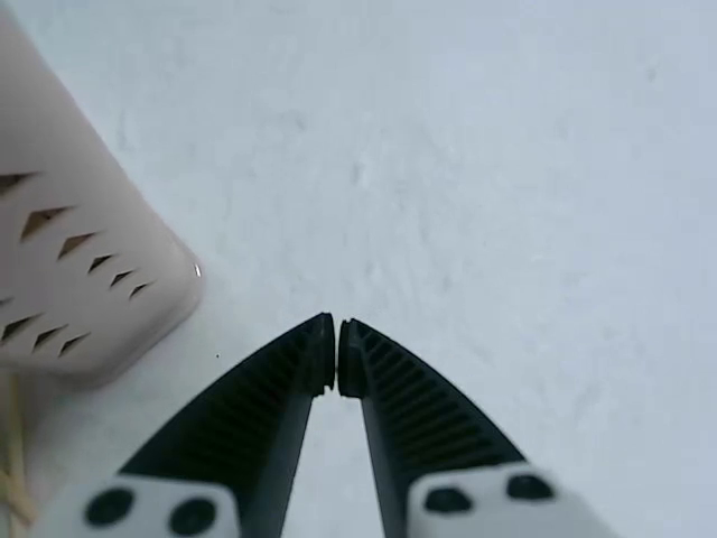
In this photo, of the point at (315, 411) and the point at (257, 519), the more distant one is the point at (315, 411).
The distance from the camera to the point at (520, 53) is 27.5cm.
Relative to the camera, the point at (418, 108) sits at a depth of 25.9cm.
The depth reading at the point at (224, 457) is 8.6cm.
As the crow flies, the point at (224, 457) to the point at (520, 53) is 26.4cm.
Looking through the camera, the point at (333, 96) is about 25.6cm away.
